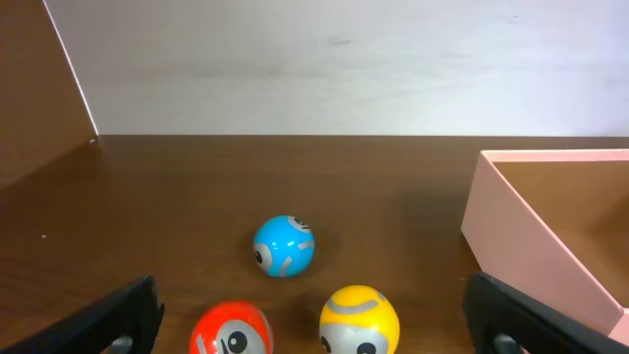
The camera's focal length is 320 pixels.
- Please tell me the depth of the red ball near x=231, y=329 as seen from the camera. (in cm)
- 20.8 cm
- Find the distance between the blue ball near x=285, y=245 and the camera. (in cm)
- 29.3 cm
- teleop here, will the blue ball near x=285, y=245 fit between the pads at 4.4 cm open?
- no
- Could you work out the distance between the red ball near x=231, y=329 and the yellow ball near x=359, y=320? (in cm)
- 8.5 cm
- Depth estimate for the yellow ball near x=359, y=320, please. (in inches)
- 8.5 in
